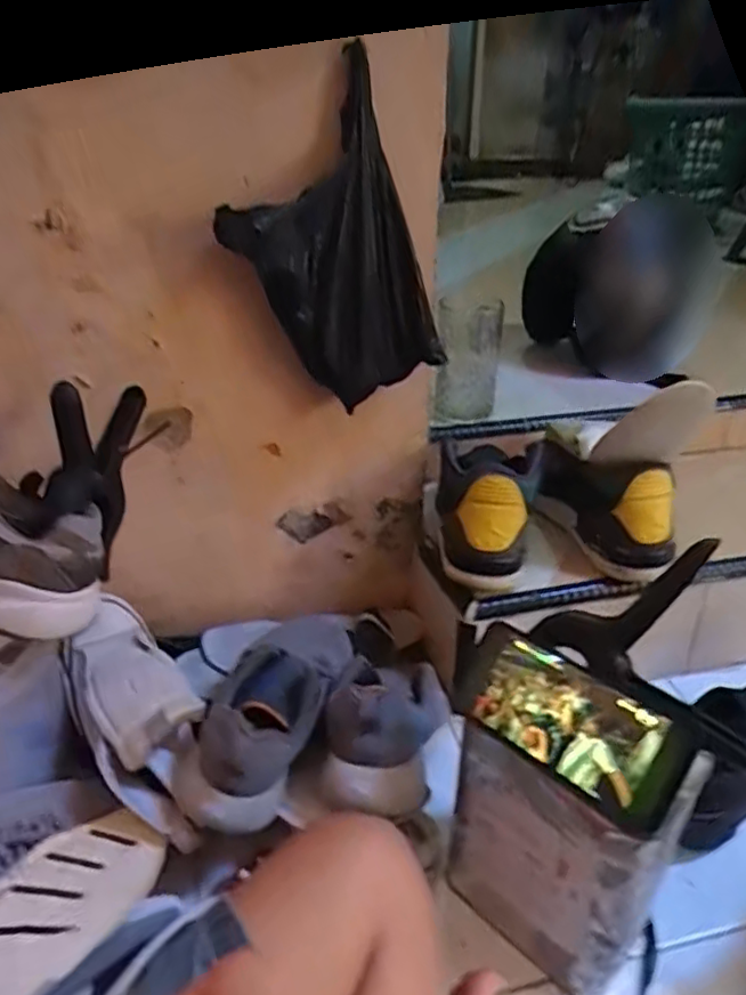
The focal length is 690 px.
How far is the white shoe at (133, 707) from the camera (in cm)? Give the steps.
Opposite edges: (62, 647), (199, 841)
True size parallel to the image plane: about 23.0 cm
Apparent size = sqrt((199 - 62)^2 + (841 - 647)^2) = 237 px
Depth = focal length * true size / apparent size = 690 * 23.0 / 237 = 67.0 cm
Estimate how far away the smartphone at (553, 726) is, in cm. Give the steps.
Opposite edges: (460, 646), (682, 781)
True size parallel to the image plane: about 19.1 cm
Apparent size = sqrt((682 - 460)^2 + (781 - 646)^2) = 260 px
Depth = focal length * true size / apparent size = 690 * 19.1 / 260 = 50.7 cm
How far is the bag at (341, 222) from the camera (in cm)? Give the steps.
Opposite edges: (355, 38), (439, 366)
True size parallel to the image plane: about 35.3 cm
Apparent size = sqrt((439 - 355)^2 + (366 - 38)^2) = 339 px
Depth = focal length * true size / apparent size = 690 * 35.3 / 339 = 71.8 cm
